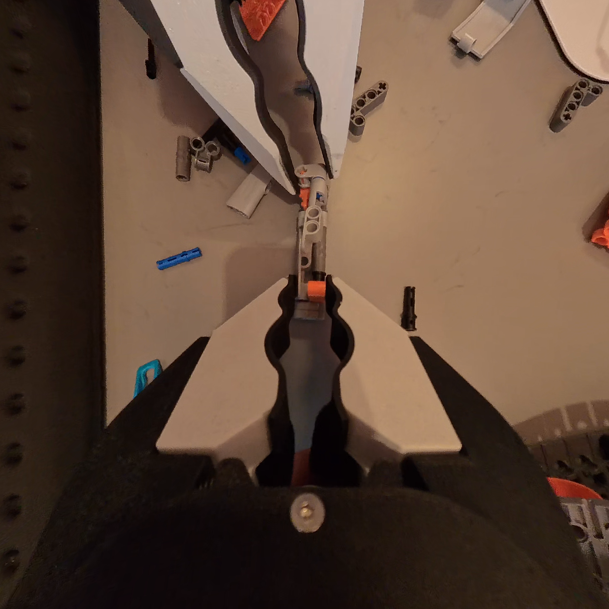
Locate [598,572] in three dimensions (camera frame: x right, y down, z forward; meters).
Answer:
(0.101, 0.092, 0.099)

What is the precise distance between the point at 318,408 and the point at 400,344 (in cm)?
8.0

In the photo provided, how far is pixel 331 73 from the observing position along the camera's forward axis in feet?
0.364

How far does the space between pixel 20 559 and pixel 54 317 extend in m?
0.103

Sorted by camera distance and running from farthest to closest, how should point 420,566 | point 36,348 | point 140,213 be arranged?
point 140,213, point 36,348, point 420,566

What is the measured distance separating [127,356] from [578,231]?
10.12 inches

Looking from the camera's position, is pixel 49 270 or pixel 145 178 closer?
pixel 49 270

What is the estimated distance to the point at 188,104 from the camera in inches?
7.10

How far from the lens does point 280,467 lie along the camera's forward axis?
0.493 feet

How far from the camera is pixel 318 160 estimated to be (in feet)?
0.571

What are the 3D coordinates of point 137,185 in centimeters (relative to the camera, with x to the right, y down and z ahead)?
(-9.5, -6.8, 17.4)

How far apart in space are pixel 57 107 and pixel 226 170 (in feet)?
0.297

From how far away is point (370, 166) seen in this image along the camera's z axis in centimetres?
17.3

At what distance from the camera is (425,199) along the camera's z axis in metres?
0.169

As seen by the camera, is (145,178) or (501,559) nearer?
(501,559)

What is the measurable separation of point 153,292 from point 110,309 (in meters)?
0.024

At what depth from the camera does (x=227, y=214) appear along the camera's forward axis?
17.1 centimetres

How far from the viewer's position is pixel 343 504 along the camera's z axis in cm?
5.0

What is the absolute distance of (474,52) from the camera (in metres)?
0.178

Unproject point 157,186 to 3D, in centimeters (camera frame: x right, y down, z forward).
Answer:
(-8.4, -6.7, 17.4)

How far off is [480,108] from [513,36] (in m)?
0.054

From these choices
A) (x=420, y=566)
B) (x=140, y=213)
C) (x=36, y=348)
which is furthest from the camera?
(x=140, y=213)

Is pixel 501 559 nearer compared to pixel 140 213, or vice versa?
pixel 501 559
